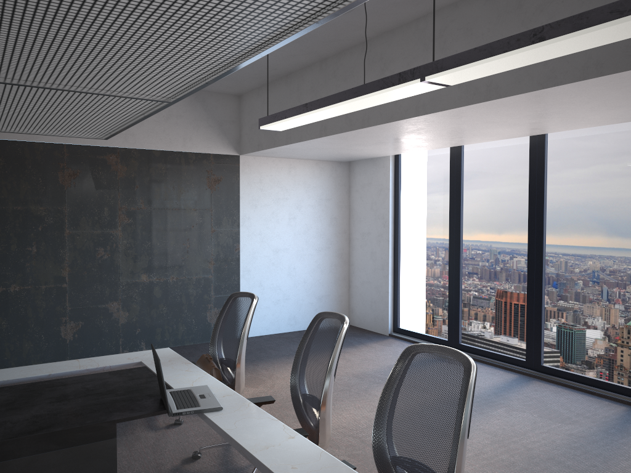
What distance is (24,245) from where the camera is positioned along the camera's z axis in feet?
20.2

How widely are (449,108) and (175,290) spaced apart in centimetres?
438

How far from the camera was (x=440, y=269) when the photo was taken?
23.1 feet

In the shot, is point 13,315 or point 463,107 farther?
point 13,315

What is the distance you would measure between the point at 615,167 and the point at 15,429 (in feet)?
17.0

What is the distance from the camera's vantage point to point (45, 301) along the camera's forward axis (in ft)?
20.6

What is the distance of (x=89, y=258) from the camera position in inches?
257

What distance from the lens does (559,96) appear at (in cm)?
377

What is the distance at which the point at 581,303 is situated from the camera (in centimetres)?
544

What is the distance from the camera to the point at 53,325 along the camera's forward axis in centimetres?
634

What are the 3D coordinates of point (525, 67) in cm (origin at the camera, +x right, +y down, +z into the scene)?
(141, -114, 367)

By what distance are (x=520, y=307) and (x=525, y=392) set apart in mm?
1059

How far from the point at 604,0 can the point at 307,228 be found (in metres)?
5.42

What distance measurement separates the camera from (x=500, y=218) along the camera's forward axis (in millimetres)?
6244

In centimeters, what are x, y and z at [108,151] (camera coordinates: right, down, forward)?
(-250, -103, 660)

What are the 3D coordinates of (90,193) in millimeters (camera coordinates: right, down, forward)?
(-2675, -517, 6508)

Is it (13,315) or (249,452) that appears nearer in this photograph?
(249,452)

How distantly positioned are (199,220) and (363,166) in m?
2.60

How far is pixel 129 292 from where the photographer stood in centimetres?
679

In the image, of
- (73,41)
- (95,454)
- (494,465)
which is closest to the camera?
(73,41)

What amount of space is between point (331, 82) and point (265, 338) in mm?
3713

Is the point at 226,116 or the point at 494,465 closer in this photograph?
the point at 494,465

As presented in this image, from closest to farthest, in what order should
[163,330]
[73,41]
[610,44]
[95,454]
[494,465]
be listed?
[73,41] < [95,454] < [610,44] < [494,465] < [163,330]
